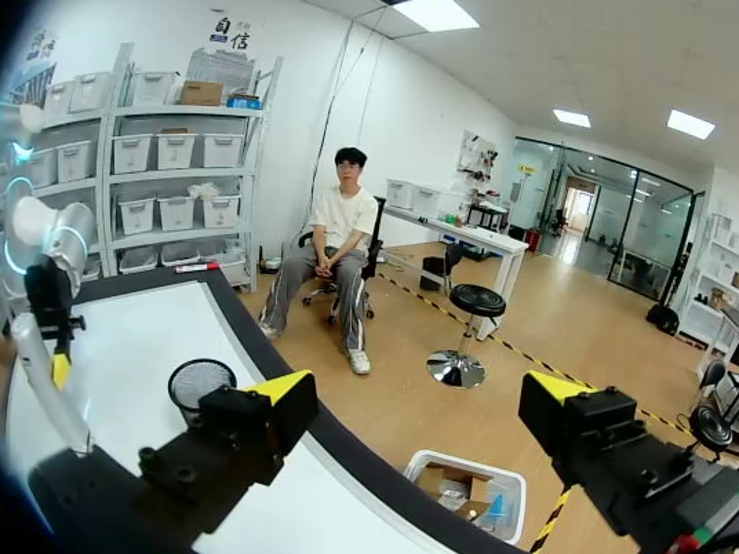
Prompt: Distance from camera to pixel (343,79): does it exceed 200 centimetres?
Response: Yes

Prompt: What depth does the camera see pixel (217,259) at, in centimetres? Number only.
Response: 195.4

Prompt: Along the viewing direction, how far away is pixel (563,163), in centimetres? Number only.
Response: 455.1

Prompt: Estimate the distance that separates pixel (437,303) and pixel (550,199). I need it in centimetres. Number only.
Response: 417.2

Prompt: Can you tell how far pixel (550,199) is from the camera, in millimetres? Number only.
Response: 4859

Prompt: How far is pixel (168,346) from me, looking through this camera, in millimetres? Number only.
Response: 438

